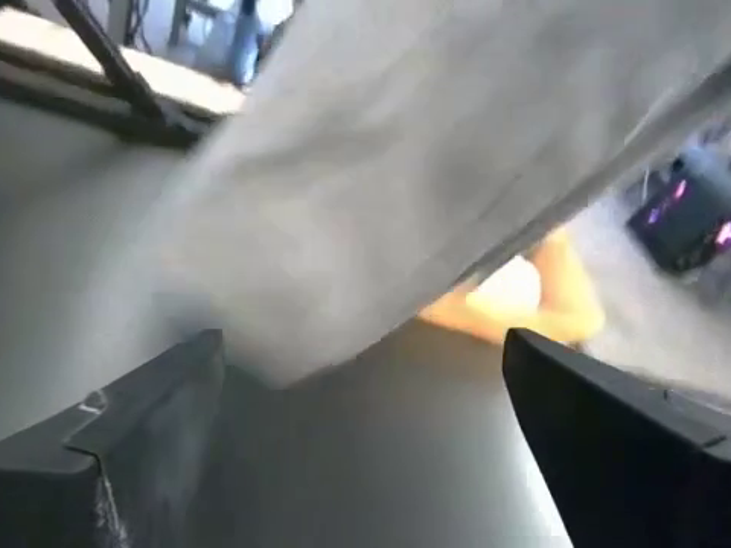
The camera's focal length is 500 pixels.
In camera coordinates, the spot at pixel x=495, y=525 has a depth of 39.0 centimeters.
The distance separating the spot at pixel x=407, y=323 and the spot at pixel x=495, y=525 is roughly 19.6 centimeters.
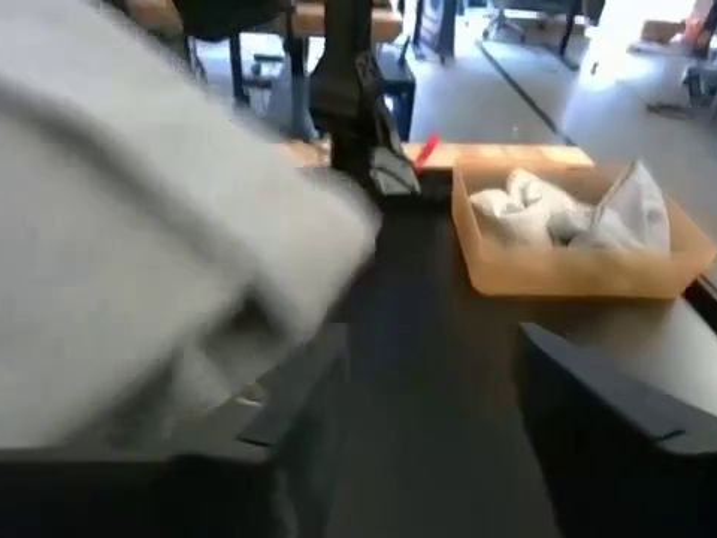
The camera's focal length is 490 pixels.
In camera coordinates, the spot at pixel x=354, y=339 has a depth of 44.1 centimeters.
The distance separating the spot at pixel x=389, y=513 and the spot at pixel x=354, y=339 is roughly 15.6 centimeters.
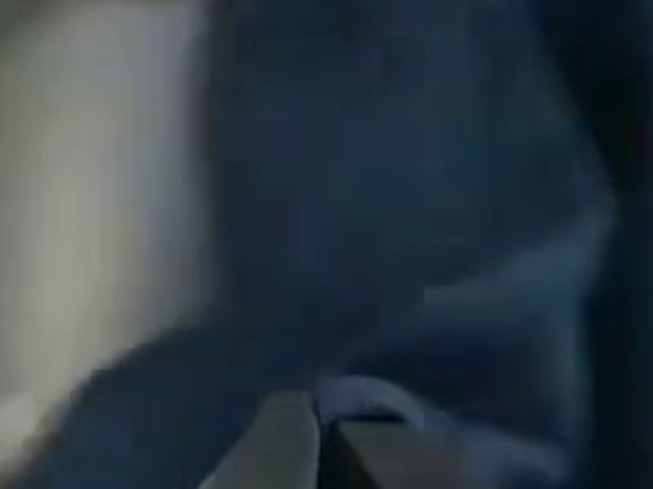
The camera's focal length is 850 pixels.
In camera coordinates, the spot at pixel x=37, y=136 has a depth of 46.2 centimeters.
The distance separating the spot at pixel x=133, y=133 and the spot at pixel x=40, y=352 is roughly 15.7 centimeters.
